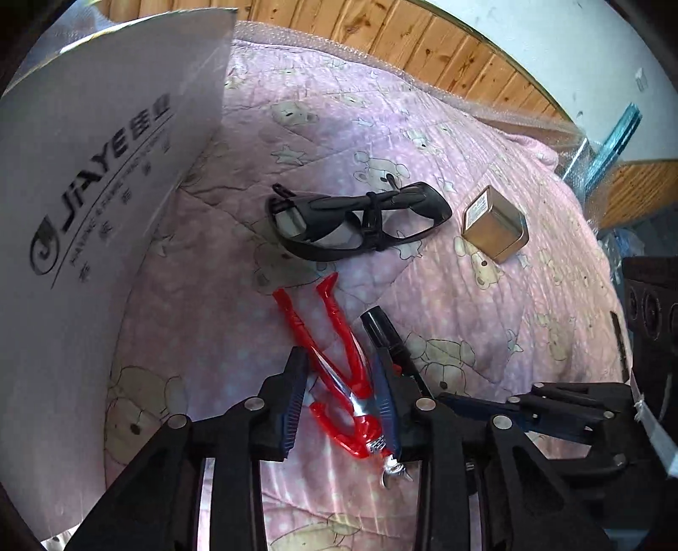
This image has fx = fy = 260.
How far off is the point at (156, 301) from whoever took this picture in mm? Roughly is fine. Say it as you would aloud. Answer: one hundred fifteen millimetres
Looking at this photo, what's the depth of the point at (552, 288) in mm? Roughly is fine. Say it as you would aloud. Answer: two hundred fifty-two millimetres
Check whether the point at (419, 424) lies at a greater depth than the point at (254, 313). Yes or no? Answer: no
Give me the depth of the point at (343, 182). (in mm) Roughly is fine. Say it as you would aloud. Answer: two hundred two millimetres
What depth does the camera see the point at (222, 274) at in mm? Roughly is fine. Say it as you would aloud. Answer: one hundred thirty-five millimetres
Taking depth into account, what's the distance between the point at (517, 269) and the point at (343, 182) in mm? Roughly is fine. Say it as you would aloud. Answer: two hundred four millimetres
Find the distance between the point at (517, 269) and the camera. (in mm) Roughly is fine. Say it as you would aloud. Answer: two hundred thirty-five millimetres
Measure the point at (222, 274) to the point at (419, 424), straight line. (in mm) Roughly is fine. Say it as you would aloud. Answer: one hundred twenty-two millimetres
